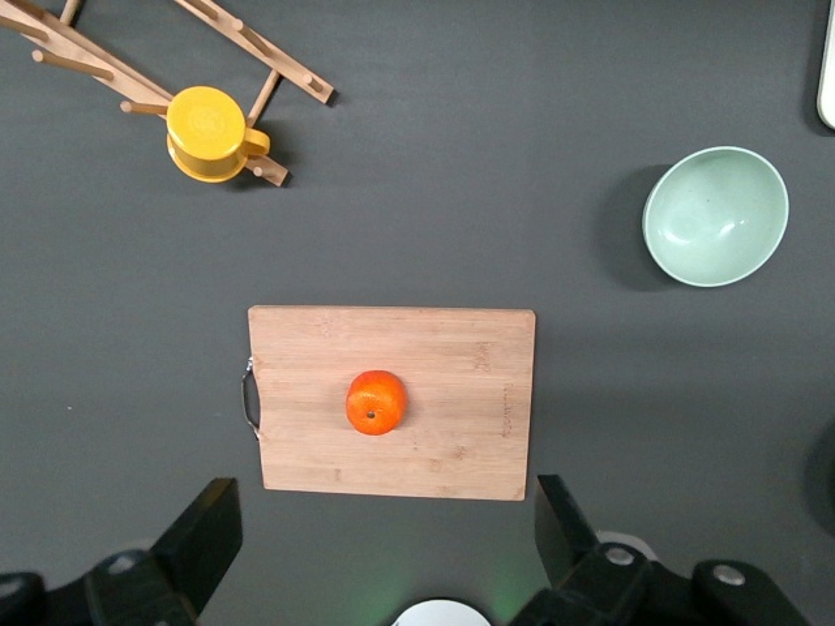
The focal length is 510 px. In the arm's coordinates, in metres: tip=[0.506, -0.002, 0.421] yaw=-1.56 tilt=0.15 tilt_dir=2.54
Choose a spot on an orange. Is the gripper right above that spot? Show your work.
Orange: at (375, 401)
Spot straight below the gripper: (444, 294)
Gap right in the picture: about -0.073 m
Gap up in the picture: about -0.105 m
Picture right, in the arm's axes = (cos(yaw), sin(yaw)) = (cos(-1.56), sin(-1.56)) = (0.011, -1.000)
Picture up, in the arm's axes = (-sin(yaw), cos(yaw)) = (1.000, 0.011)
Move = gap right * picture right + gap up * picture up = -0.073 * (0.011, -1.000) + (-0.105) * (1.000, 0.011) = (-0.106, 0.072) m
New position = tip + move = (0.506, -0.002) + (-0.106, 0.072) = (0.400, 0.070) m
Length of the move = sqrt((-0.106)^2 + 0.072^2) = 0.128 m
Lined up (within 0.02 m)? 0.128 >= 0.02, so no
